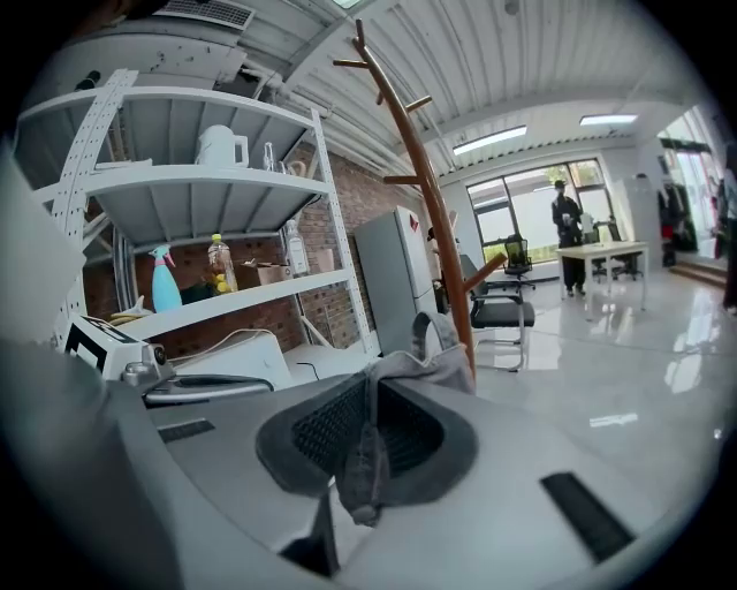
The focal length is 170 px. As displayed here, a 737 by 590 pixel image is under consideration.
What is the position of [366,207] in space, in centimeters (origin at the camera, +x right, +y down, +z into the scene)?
(-2.9, -107.1, 210.2)

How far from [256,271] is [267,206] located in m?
0.400

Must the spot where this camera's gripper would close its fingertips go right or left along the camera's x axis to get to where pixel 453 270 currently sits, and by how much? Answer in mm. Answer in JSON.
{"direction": "right", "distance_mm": 151}

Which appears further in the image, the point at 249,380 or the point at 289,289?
the point at 289,289

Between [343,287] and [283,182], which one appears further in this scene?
[343,287]

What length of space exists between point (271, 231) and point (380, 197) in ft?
6.178

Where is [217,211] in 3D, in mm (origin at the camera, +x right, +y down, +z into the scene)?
(-699, -368, 606)

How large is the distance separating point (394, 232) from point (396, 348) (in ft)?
3.774

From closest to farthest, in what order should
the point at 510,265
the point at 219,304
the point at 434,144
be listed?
the point at 219,304, the point at 434,144, the point at 510,265

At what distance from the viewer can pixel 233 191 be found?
51.6 cm

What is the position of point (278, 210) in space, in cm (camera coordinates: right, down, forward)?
(-48.7, -43.5, 82.0)

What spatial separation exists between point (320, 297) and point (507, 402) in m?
1.576

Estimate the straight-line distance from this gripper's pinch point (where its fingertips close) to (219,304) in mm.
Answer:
491

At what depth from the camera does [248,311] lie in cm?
97.0

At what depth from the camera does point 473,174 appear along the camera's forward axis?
307.6 centimetres

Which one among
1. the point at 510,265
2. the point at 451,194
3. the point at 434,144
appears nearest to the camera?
the point at 434,144

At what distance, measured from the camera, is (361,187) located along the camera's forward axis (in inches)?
81.76

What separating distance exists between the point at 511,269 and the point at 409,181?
3722 mm

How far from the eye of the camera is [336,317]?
1528 millimetres

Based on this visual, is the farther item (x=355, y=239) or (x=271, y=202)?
(x=355, y=239)

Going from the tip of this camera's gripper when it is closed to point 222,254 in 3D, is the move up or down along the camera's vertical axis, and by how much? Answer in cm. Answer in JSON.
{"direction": "up", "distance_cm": 17.1}

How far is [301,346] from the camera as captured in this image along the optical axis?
3.626 ft

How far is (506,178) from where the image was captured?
9.270ft

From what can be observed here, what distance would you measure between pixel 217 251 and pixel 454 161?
4.176m

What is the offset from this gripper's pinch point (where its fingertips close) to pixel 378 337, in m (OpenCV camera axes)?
(0.108, 0.446, 1.757)

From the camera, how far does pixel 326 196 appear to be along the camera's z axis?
0.741 m

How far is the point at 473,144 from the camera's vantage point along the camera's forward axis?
1.792 m
